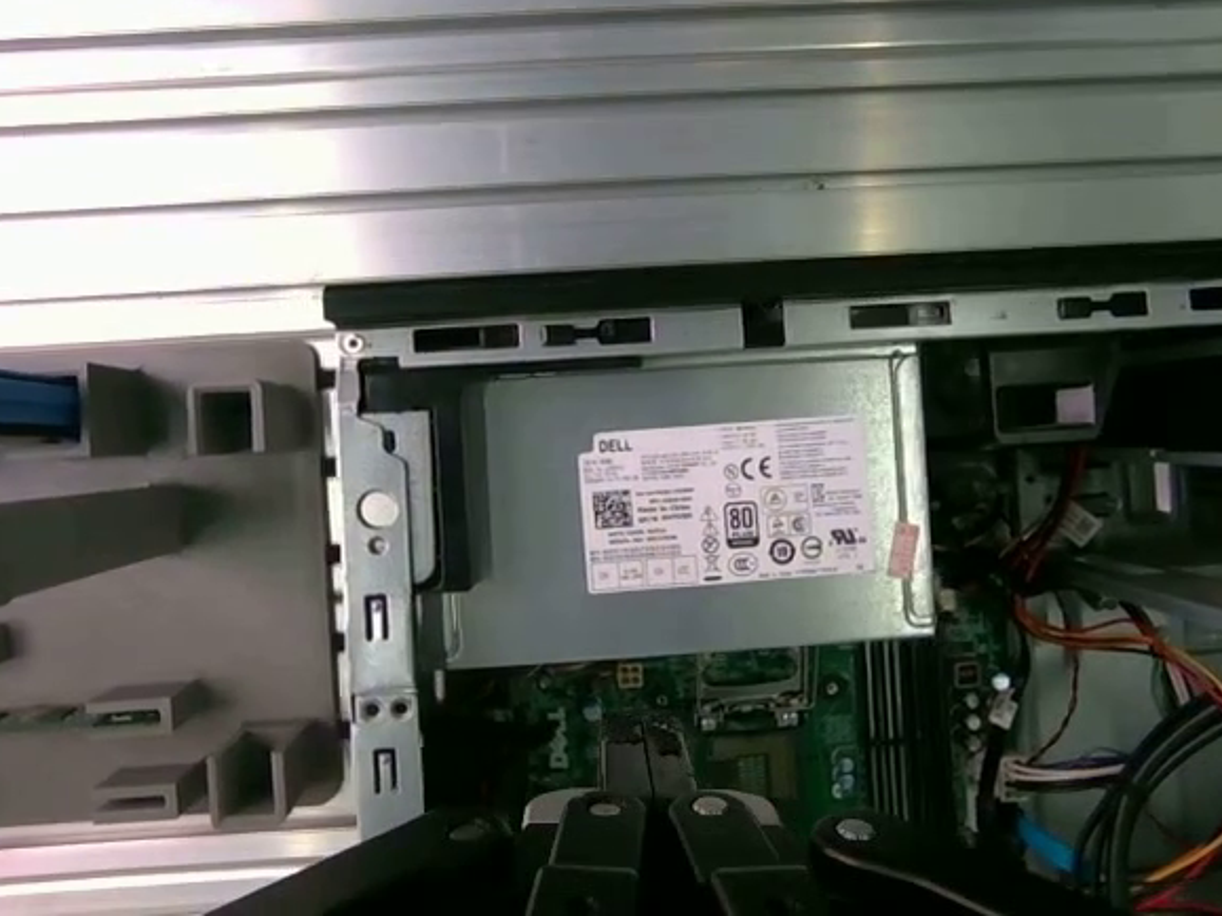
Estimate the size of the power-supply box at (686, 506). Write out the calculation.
True span ≈ 11.8 cm
Endpoints: (480, 518), (922, 493)
Apparent span = √((922 − 480)² + (518 − 493)²) = 443 px
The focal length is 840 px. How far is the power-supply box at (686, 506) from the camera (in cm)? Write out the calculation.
Depth = focal length × true span / apparent span = 840 × 11.8 / 443 = 22.4 cm
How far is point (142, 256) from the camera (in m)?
0.375
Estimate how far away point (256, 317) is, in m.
0.375
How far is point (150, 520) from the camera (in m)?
0.343
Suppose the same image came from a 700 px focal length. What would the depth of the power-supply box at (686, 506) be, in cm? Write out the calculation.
Depth = focal length × true span / apparent span = 700 × 11.8 / 443 = 18.6 cm
